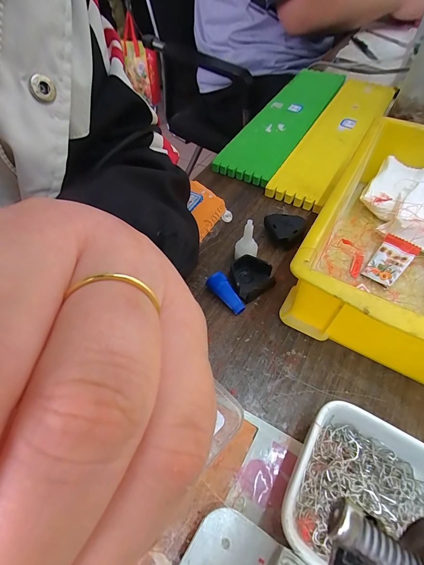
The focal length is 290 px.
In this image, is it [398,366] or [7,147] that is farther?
[398,366]

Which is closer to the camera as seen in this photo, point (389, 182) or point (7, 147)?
point (7, 147)

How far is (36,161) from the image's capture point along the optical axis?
17.0 centimetres

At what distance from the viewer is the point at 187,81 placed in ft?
3.068

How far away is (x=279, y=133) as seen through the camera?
414mm

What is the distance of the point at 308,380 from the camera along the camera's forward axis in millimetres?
217

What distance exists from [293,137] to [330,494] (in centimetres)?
40.3

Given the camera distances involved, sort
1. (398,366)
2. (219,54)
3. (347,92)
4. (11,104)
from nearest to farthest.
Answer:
1. (11,104)
2. (398,366)
3. (347,92)
4. (219,54)

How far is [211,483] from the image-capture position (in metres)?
0.176

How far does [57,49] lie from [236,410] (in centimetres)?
24.5

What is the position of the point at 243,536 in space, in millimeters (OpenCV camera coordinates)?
(16, 131, 149)

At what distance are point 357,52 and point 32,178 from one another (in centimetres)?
79.3

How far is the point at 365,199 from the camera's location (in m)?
0.301

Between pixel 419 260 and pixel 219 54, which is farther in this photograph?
pixel 219 54

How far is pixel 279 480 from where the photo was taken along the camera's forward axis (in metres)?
0.180

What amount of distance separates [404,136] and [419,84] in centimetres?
19.0

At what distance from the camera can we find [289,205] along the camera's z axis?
0.334 meters

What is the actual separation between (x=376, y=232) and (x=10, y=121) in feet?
1.040

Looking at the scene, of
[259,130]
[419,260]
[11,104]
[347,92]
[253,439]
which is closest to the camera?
[11,104]

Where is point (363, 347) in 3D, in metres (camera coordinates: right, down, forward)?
(0.114, 0.049, 0.218)

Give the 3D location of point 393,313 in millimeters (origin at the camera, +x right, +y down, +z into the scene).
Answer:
(104, 18, 166)

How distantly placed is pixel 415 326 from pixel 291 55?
2.751 ft

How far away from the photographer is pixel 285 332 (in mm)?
239
